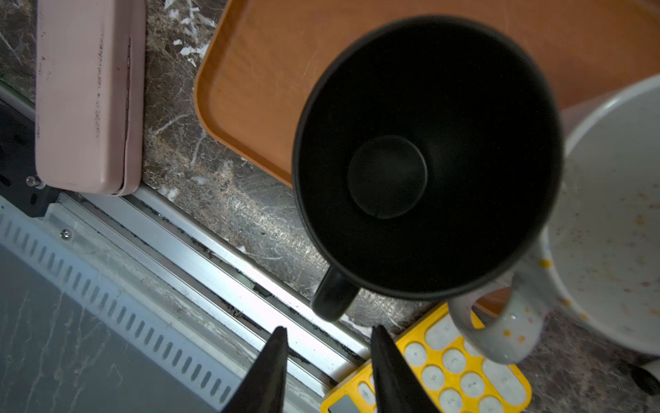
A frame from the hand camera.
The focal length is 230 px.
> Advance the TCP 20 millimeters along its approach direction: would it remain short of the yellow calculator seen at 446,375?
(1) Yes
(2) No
(1) Yes
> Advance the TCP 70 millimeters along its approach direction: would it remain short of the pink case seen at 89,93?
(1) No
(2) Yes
(2) Yes
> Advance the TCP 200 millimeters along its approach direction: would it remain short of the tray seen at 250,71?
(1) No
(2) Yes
(1) No
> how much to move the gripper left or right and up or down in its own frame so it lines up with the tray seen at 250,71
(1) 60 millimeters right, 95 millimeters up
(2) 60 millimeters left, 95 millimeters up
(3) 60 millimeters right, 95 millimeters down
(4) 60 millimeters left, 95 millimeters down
(2) 60 millimeters left, 95 millimeters up
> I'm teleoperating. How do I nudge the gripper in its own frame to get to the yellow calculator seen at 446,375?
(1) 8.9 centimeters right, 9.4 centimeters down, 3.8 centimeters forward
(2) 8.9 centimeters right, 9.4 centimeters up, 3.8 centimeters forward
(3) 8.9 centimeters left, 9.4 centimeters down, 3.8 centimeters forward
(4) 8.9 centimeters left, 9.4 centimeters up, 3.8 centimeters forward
(1) 8.9 centimeters right, 9.4 centimeters down, 3.8 centimeters forward
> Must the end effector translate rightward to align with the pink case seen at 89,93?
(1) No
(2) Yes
(1) No
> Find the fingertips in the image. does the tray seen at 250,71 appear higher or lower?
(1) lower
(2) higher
(2) higher
